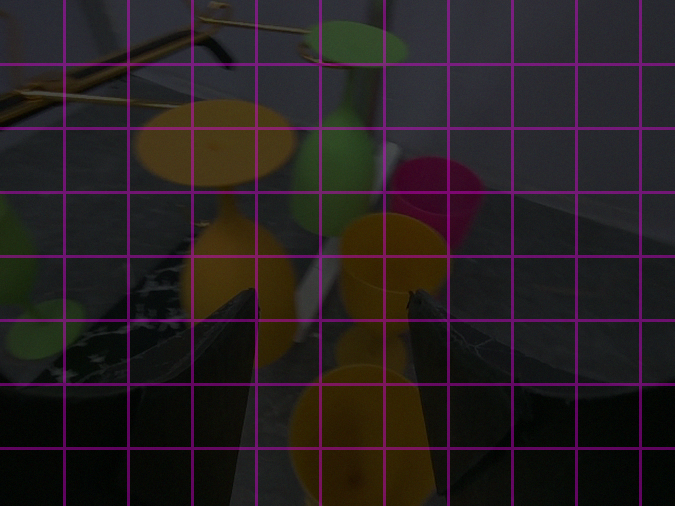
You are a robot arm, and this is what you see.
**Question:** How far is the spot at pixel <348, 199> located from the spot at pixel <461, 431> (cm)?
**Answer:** 29.0

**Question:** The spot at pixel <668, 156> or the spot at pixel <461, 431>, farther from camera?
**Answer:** spot at pixel <668, 156>

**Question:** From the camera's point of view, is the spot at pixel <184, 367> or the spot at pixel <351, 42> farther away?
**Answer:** spot at pixel <351, 42>

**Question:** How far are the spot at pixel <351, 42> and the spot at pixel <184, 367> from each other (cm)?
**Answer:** 28.6

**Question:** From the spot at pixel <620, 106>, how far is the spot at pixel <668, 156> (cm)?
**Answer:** 9.2

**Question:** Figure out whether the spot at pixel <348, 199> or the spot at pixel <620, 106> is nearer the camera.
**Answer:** spot at pixel <348, 199>

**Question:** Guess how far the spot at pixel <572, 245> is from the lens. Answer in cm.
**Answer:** 55.4

